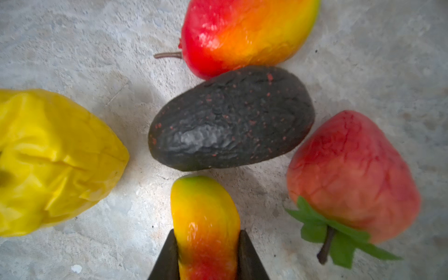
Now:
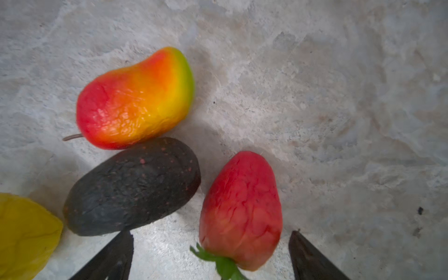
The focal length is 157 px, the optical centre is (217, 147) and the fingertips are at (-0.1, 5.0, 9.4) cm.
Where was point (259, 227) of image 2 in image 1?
[401, 191]
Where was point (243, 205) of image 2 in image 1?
[377, 159]
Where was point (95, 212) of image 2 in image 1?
[197, 131]
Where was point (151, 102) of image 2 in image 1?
[281, 14]
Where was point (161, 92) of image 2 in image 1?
[294, 3]
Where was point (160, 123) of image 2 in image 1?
[278, 47]
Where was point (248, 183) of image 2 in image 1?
[373, 139]
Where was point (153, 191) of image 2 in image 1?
[275, 117]
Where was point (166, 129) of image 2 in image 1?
[274, 61]
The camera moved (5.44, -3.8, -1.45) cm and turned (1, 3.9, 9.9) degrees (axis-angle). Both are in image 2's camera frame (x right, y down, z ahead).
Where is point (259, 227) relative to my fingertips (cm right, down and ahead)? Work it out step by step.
Same point in image 1: (401, 191)
Lens distortion: small
Without the rotation = (401, 191) rotated by (-1, -3.9, -9.9) degrees = (383, 161)
Disparity in x = 383 − 259 = 124 px
Pixels from centre = 383 − 217 = 166 px
Depth = (focal length × move right − pixels from centre × move ahead) / disparity = (157 × 5.44 − 166 × (-1.45)) / 124 = (854.08 − (-240.7)) / 124 = 1094.78 / 124 = 8.8 cm
Right of the camera ≈ 2.4 cm
Down from the camera ≈ 4.2 cm
From the fingertips = (right, down, depth) − fingertips = (2.4, 4.2, 8.8) − (-0.1, 5.0, 9.4) = (2.5, -0.8, -0.6) cm
Would closing now pinch that exact spot? maybe
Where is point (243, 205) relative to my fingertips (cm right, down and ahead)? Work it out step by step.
Same point in image 1: (377, 159)
Lens distortion: small
Without the rotation = (377, 159) rotated by (-1, -3.9, -9.9) degrees = (357, 136)
Disparity in x = 357 − 243 = 114 px
Pixels from centre = 357 − 217 = 140 px
Depth = (focal length × move right − pixels from centre × move ahead) / disparity = (157 × 5.44 − 140 × (-1.45)) / 114 = (854.08 − (-203)) / 114 = 1057.08 / 114 = 9.3 cm
Right of the camera ≈ 1.5 cm
Down from the camera ≈ 3.2 cm
From the fingertips = (right, down, depth) − fingertips = (1.5, 3.2, 9.3) − (-0.1, 5.0, 9.4) = (1.6, -1.8, -0.1) cm
Would closing now pinch that exact spot? maybe
